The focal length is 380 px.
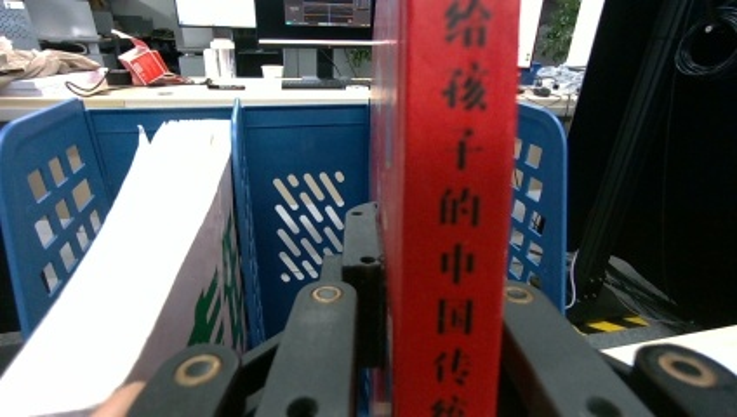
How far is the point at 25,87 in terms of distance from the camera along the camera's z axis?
1.178m

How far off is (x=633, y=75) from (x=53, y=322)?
4.963 feet

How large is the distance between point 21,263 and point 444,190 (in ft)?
0.564

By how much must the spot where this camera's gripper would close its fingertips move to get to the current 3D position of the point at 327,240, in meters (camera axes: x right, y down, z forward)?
(-0.040, 0.016, 0.169)

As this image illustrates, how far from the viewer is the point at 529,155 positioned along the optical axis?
0.227m

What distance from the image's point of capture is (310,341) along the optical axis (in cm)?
6.0

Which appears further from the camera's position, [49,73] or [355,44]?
[355,44]

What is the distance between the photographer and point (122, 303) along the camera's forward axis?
69 millimetres

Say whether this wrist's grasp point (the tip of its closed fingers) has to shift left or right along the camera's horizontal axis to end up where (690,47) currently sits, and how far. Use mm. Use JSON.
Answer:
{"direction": "right", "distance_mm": 905}

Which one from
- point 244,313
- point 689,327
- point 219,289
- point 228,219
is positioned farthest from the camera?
point 689,327

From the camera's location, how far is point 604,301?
1.465 m

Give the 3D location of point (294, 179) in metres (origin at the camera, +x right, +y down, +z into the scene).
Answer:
(-0.049, -0.020, 0.256)

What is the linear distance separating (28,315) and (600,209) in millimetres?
1553

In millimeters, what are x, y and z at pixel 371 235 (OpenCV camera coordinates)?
(1, 7, 97)

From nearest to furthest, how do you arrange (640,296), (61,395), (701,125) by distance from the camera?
(61,395), (701,125), (640,296)

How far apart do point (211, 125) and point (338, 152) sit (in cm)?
8.5

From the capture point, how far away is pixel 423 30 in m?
0.042

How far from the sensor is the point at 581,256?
1454mm

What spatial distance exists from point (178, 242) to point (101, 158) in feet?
0.556

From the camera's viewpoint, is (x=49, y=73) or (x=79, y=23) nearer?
(x=49, y=73)

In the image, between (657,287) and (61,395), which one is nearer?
(61,395)

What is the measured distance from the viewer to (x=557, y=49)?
3160mm

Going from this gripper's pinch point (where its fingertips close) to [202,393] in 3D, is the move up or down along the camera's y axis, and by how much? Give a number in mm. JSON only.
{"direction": "down", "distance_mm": 18}

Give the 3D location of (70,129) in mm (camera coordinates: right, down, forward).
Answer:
(-148, -40, 186)

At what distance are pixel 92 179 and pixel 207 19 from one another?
4099mm

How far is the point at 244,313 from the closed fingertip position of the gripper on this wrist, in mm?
89

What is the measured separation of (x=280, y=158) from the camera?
0.247 metres
